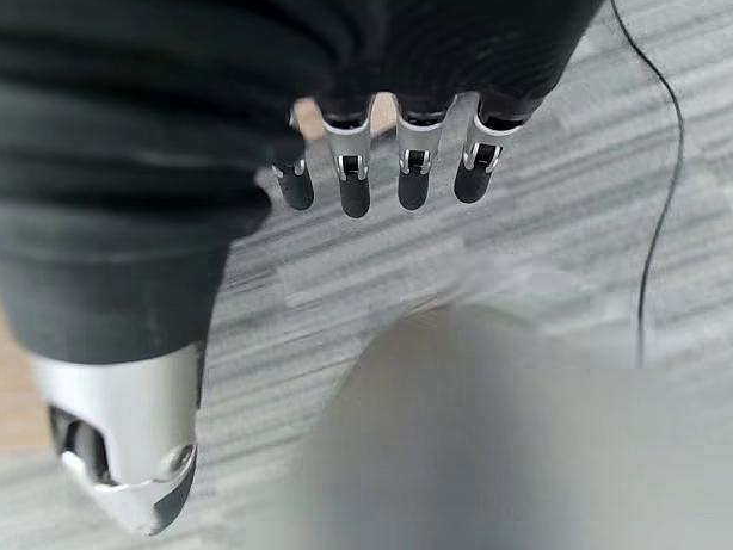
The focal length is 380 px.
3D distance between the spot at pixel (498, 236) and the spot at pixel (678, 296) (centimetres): 26.0
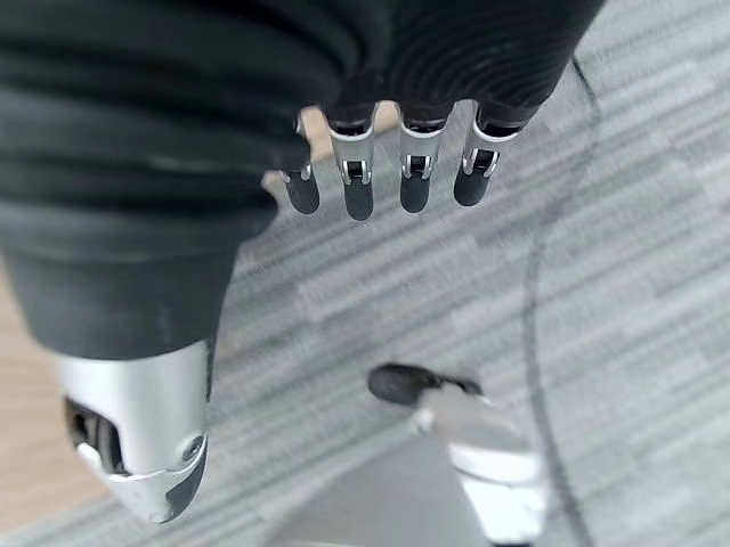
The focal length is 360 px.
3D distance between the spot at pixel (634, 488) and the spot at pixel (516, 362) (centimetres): 24.3
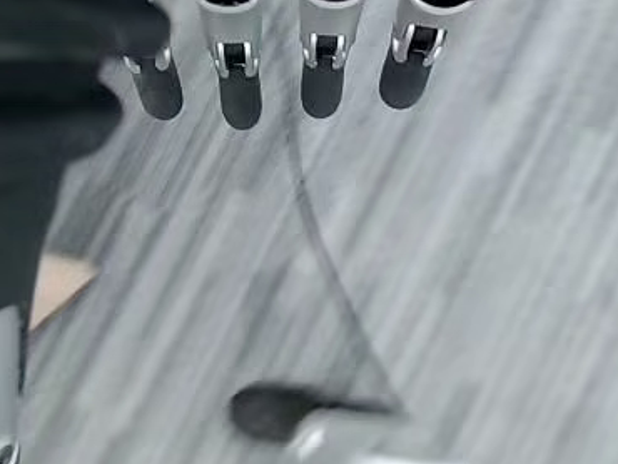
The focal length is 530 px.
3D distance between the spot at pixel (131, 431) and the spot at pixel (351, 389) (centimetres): 26.3
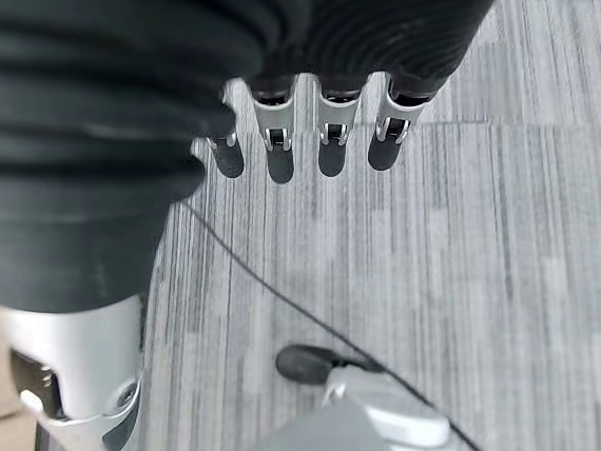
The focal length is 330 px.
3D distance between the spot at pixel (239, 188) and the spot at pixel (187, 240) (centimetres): 14.1
